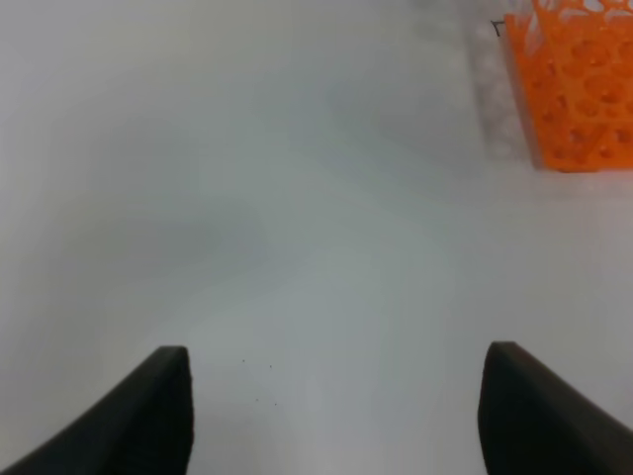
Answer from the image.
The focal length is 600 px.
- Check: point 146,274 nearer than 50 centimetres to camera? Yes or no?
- Yes.
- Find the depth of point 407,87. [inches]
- Close to 19.0 inches.
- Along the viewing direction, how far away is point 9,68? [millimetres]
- It's 469 millimetres away.
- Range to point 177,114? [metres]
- It's 0.454 metres away.
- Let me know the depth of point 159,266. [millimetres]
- Approximately 384 millimetres.
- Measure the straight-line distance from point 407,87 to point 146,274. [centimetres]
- Looks like 25.1 centimetres.
